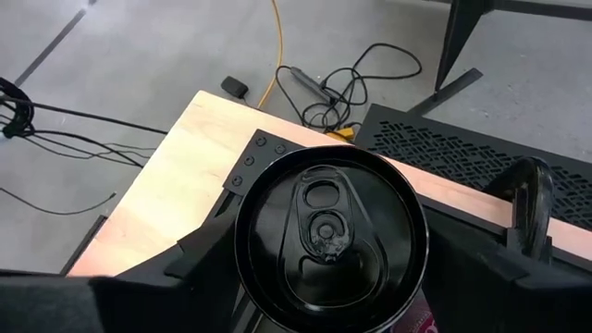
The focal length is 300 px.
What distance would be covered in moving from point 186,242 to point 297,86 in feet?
4.53

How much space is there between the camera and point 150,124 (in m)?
1.50

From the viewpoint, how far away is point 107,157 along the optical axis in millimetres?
1483

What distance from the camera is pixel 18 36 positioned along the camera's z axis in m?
2.08

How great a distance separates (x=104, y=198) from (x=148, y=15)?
1205 mm

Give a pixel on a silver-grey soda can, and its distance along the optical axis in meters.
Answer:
(330,235), 0.091 meters

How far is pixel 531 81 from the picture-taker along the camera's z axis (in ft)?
3.80

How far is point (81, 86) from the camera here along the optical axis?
1726 millimetres

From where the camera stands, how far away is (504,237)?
20.5 centimetres

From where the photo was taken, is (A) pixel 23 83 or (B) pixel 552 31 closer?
(B) pixel 552 31

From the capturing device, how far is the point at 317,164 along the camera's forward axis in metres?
0.10

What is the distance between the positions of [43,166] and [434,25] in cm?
206.6

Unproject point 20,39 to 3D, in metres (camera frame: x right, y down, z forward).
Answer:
(-1.932, -0.907, 2.066)

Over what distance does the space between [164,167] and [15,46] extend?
264.0 cm

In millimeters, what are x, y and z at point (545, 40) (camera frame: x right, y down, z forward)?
(1018, -535, 1226)

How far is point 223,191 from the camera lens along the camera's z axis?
0.888 ft

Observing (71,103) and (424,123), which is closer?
(424,123)

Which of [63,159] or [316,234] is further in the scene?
[63,159]
